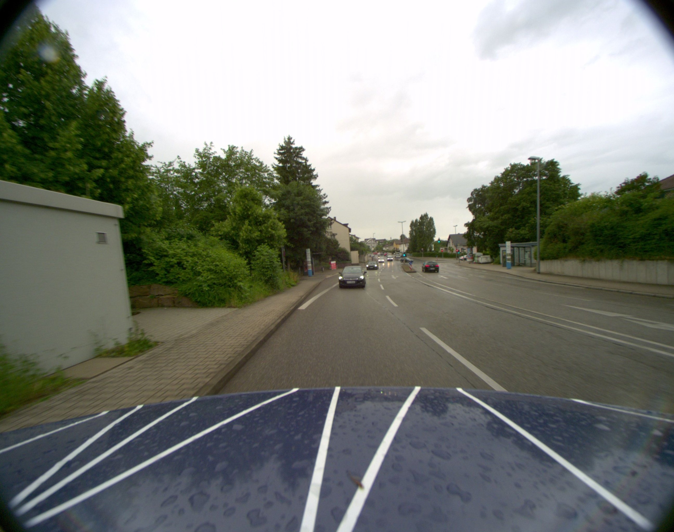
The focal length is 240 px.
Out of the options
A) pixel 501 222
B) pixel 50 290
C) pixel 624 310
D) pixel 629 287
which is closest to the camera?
pixel 50 290

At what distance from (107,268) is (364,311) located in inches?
266

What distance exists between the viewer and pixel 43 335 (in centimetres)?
344

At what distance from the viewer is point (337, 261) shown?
171 feet

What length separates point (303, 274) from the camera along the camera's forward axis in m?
32.6

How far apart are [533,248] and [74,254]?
36.8 m

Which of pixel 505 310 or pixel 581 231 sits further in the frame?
pixel 581 231

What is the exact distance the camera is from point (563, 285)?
584 inches

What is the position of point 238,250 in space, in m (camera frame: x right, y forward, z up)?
(-6.57, 15.54, 1.22)

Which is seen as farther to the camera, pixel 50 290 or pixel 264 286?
pixel 264 286

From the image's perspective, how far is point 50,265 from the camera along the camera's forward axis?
3583mm

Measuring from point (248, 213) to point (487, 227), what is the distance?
41.8 metres

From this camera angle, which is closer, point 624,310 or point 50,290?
point 50,290

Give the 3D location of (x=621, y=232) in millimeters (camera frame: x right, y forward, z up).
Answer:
(16009, 13400, 2060)

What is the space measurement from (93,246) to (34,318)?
4.68 ft

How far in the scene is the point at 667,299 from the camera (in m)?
9.35

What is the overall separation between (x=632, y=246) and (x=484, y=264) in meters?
29.9

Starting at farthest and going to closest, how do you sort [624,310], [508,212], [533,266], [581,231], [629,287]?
1. [508,212]
2. [533,266]
3. [581,231]
4. [629,287]
5. [624,310]

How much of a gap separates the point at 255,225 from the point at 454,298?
12.6 meters

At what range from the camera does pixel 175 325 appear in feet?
21.5

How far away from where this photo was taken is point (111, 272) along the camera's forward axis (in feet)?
14.8

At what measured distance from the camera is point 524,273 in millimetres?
23591

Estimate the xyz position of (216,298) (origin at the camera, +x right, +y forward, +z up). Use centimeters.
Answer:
(-447, 869, -109)
